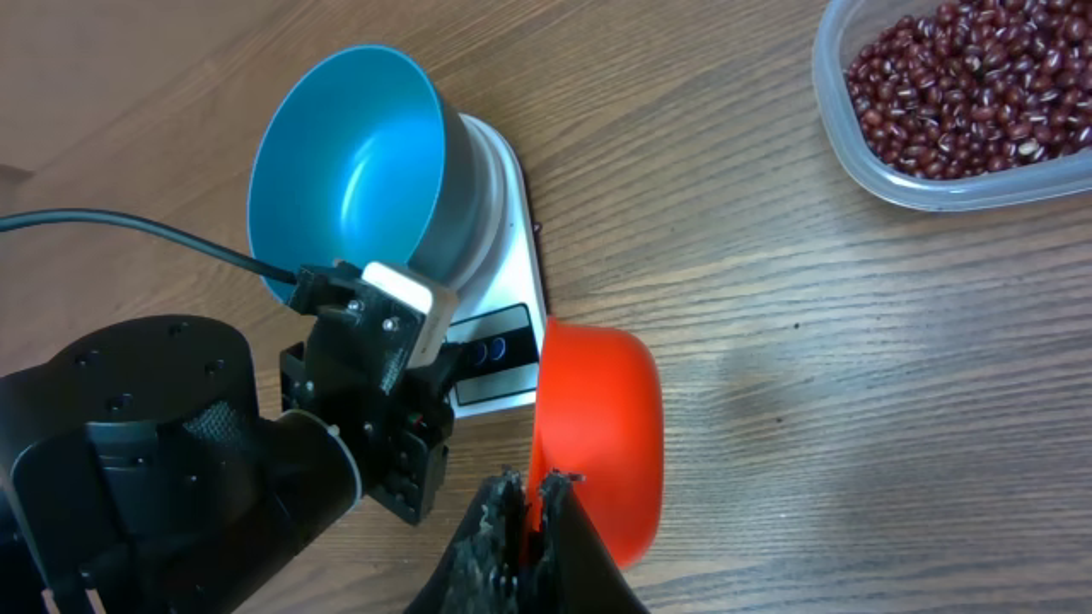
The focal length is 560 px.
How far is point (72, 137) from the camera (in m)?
0.740
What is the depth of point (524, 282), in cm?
35.6
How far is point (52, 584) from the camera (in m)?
0.163
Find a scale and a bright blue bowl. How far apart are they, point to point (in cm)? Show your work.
Scale: at (499, 323), depth ≈ 36.2 cm
Bright blue bowl: at (362, 198), depth ≈ 40.8 cm
Difference across the image ≈ 13.8 cm
Depth difference = 40.8 − 36.2 = 4.6 cm
Total distance = √(difference across the image² + depth difference²) = √(13.8² + 4.6²) = 14.5 cm
